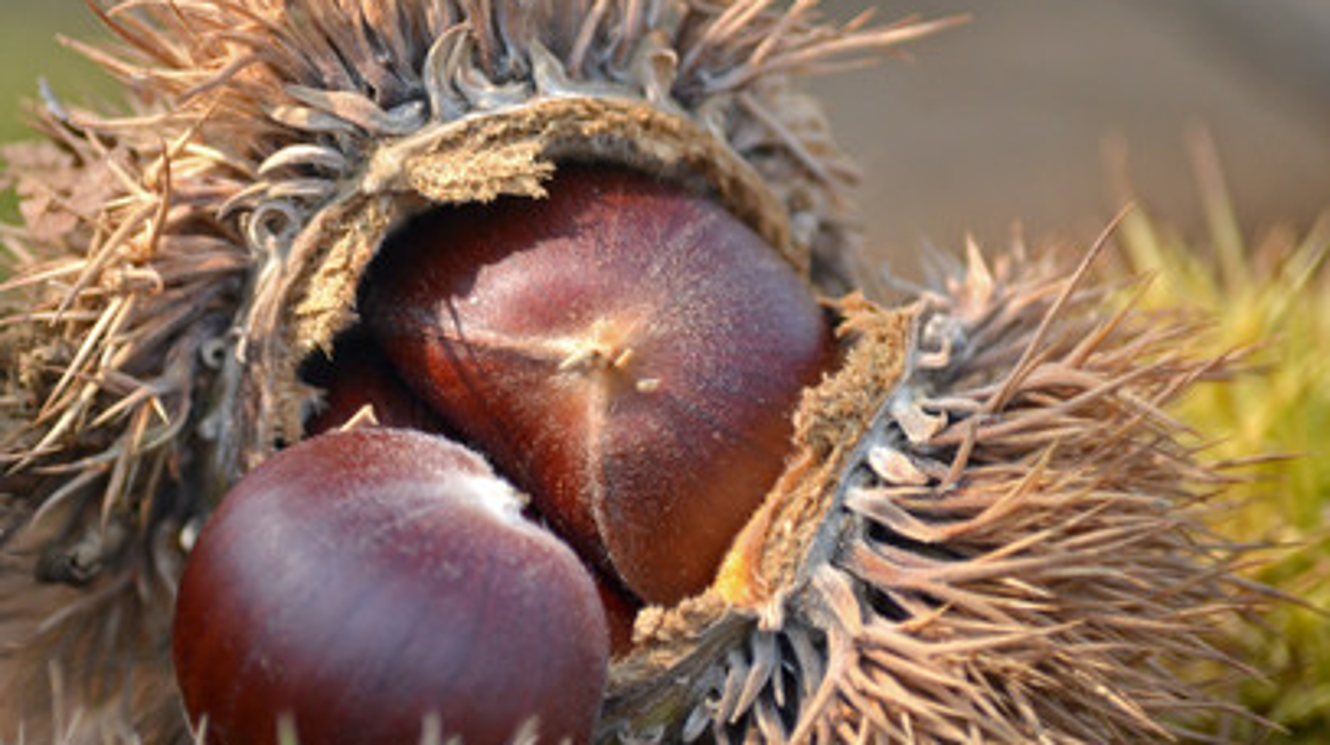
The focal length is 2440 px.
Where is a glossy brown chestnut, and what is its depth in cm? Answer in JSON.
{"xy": [609, 361], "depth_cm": 15.3}
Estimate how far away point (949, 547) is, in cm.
15.3
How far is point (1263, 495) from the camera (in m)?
0.177
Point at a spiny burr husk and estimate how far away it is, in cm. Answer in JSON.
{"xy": [942, 629], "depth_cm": 14.8}
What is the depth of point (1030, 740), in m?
0.147
